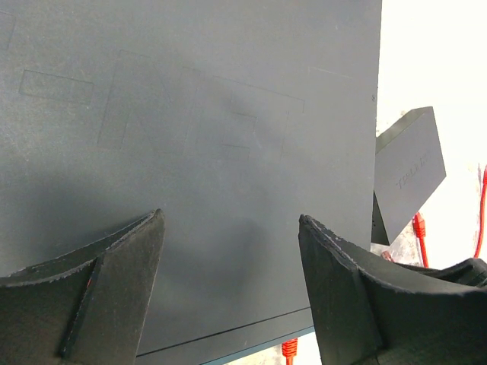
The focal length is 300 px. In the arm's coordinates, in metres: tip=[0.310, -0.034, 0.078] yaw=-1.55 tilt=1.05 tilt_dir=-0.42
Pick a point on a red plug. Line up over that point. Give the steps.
Red plug: pixel (290, 347)
Where the gripper would land: (206, 216)
Error right in the picture ≈ 0.094 m
Error up in the picture ≈ -0.114 m
Picture right, in the arm's axes = (cos(yaw), sin(yaw)) = (cos(-1.55), sin(-1.55)) = (0.021, -1.000)
Picture up, in the arm's axes = (-sin(yaw), cos(yaw)) = (1.000, 0.021)
Move = error right * picture right + error up * picture up = 0.094 * (0.021, -1.000) + (-0.114) * (1.000, 0.021) = (-0.112, -0.096) m
Target = tip + move = (0.310, -0.034) + (-0.112, -0.096) = (0.198, -0.130) m
Distance to move = sqrt((-0.112)^2 + (-0.096)^2) = 0.148 m
Lined up before moving (within 0.02 m)? 0.148 >= 0.02, so no
